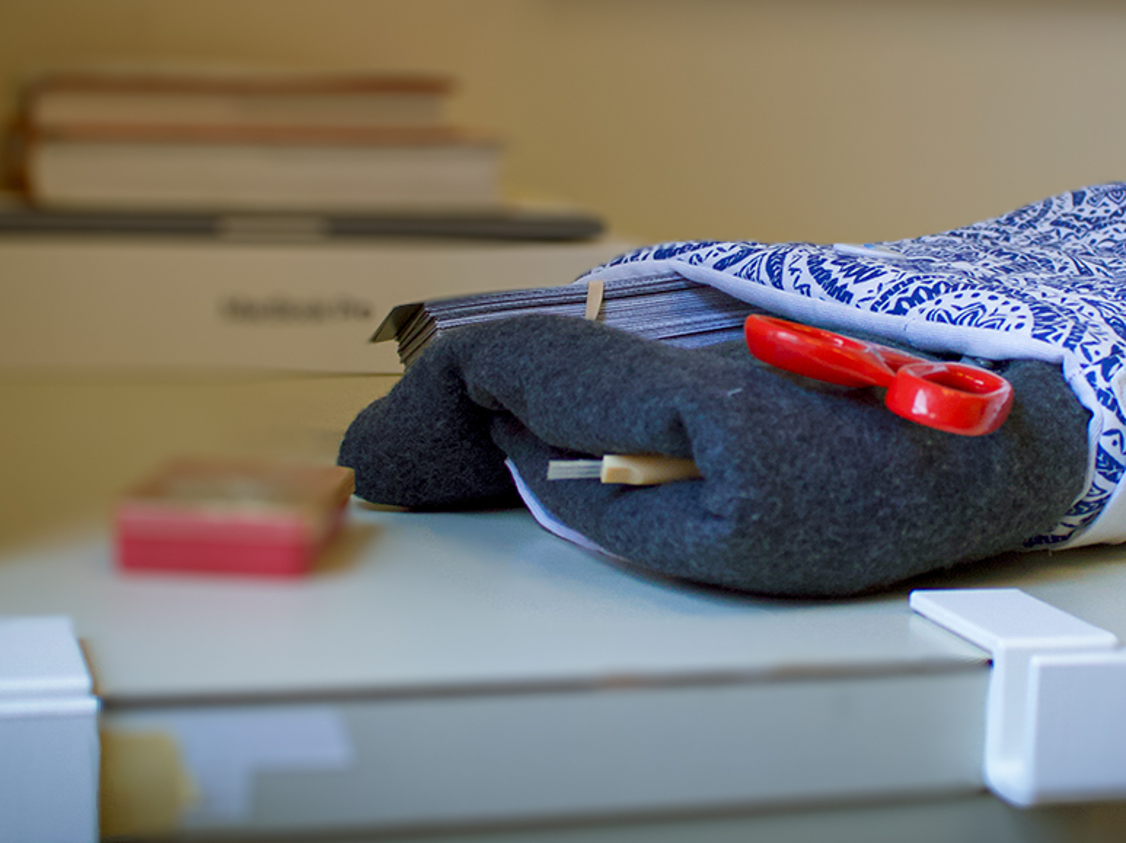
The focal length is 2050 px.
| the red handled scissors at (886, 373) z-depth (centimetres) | 57 |
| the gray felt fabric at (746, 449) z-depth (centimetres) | 55 |
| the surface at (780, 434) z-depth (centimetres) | 56 |
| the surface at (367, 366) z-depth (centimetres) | 58 |
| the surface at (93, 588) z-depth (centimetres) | 47 |
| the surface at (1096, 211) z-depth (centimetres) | 72 |
